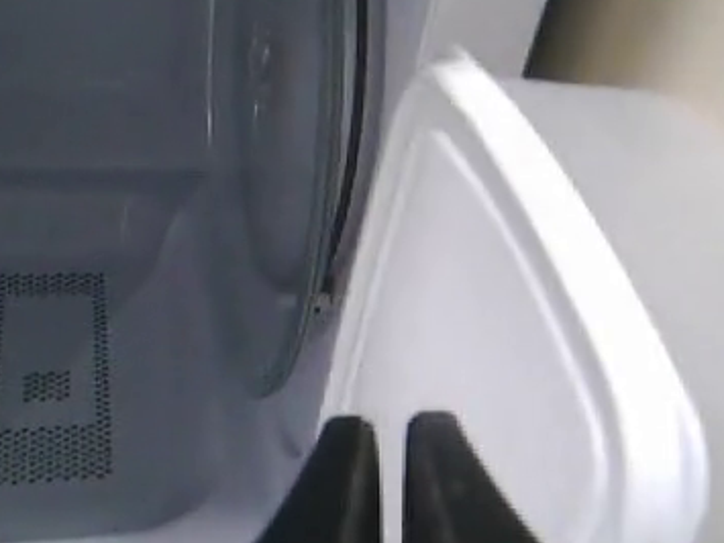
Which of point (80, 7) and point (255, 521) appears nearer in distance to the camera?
point (255, 521)

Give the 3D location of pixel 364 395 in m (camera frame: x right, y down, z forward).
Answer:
(0.001, 0.033, 0.268)

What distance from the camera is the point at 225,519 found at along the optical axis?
15.90 inches

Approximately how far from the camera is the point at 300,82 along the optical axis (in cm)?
35.4

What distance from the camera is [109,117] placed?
1.812 feet

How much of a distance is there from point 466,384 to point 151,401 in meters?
0.295

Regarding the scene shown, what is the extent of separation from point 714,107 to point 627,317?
0.292 ft

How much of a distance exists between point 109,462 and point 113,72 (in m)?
0.212

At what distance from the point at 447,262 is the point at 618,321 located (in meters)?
0.061

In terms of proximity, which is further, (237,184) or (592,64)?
(237,184)

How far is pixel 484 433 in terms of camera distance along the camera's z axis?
19.7 centimetres

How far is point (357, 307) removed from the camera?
0.888 feet

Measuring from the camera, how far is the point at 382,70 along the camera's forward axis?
28.8 centimetres

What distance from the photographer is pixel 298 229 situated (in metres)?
0.358

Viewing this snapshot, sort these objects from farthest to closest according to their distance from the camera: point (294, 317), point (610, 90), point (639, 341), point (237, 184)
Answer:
point (237, 184)
point (294, 317)
point (610, 90)
point (639, 341)

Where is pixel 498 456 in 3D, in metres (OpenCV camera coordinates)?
(0.026, 0.035, 0.191)

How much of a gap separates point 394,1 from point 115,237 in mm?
317

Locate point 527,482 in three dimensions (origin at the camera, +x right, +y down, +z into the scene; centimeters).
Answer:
(2.9, 3.7, 18.0)

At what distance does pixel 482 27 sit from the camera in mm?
255

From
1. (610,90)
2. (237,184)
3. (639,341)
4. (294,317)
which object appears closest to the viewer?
(639,341)

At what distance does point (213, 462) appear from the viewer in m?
0.433

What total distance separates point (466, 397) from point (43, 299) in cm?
36.5

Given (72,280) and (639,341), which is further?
(72,280)
